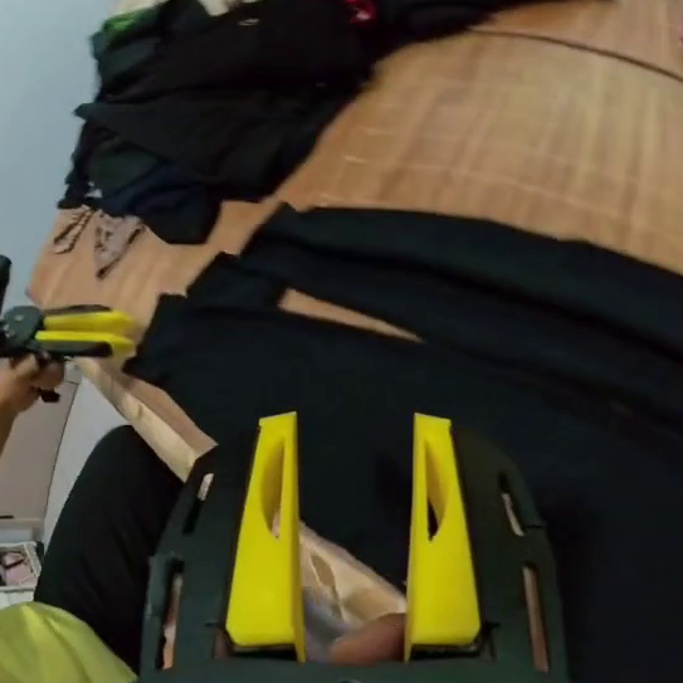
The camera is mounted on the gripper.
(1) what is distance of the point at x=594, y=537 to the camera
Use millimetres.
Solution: I'd say 205 mm.
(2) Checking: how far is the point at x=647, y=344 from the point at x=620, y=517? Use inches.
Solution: Looks like 6.2 in.
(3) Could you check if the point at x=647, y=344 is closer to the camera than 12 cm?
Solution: No.
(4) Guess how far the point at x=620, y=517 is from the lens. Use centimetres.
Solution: Estimated at 20.2 cm.
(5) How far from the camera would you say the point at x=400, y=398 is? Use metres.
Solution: Its depth is about 0.324 m.
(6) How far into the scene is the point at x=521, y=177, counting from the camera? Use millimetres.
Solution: Its depth is about 372 mm.
